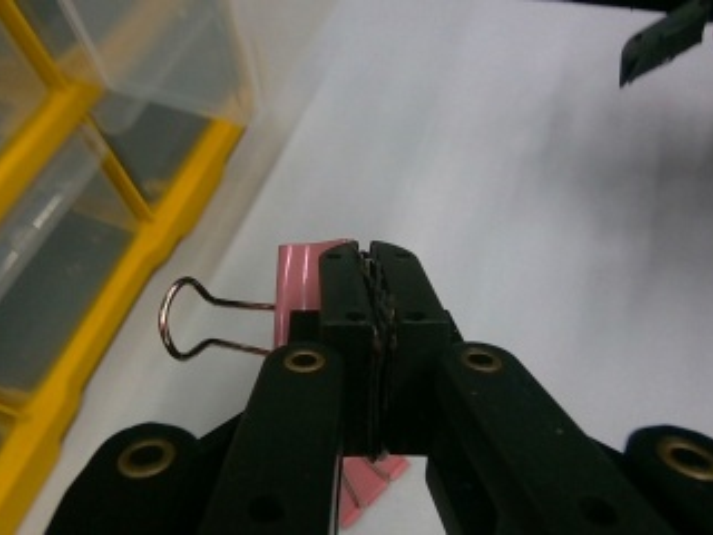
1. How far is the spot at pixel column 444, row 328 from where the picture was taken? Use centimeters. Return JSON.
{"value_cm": 8.0}
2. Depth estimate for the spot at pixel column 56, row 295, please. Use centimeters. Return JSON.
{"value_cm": 22.2}
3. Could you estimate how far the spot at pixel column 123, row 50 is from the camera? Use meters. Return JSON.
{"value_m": 0.169}
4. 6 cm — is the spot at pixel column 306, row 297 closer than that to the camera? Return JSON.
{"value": false}
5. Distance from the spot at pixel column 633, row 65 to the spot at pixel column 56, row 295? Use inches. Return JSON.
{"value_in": 11.8}
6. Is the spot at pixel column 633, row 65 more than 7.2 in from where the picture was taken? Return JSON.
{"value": true}
